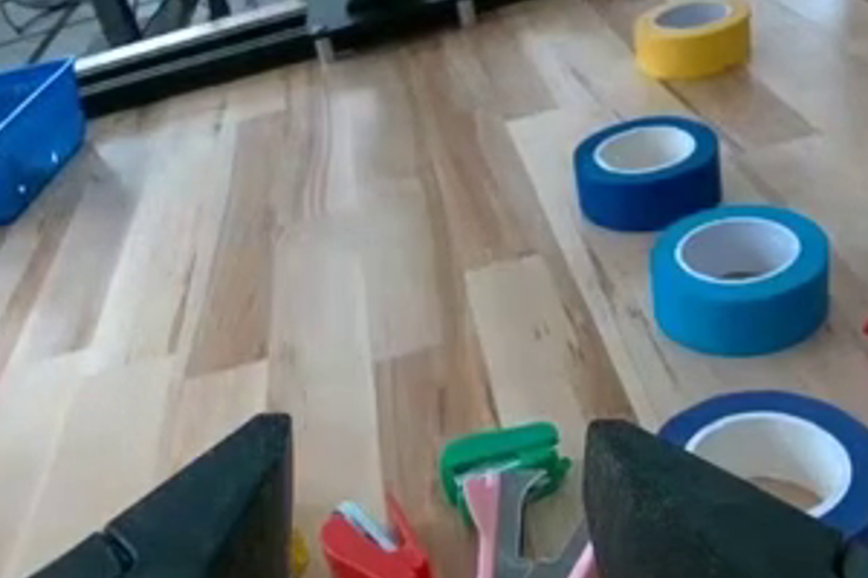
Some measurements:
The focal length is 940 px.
Q1. If your eyes travel down the frame, which of the yellow tape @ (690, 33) or the blue tape roll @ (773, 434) is the final one they meet?
A1. The blue tape roll

Q2. Treating the picture as a map oriented with south at the top, which is further south: the blue tape roll or the yellow tape?
A2. The yellow tape

Q3. In the OpenGL convention, where the camera looks down the negative z axis, which object has the more negative z value, the blue tape roll or the yellow tape?
A3. The yellow tape

Q4. Would the blue tape roll need a longer hook than the yellow tape to pull it in to the camera?
A4. No

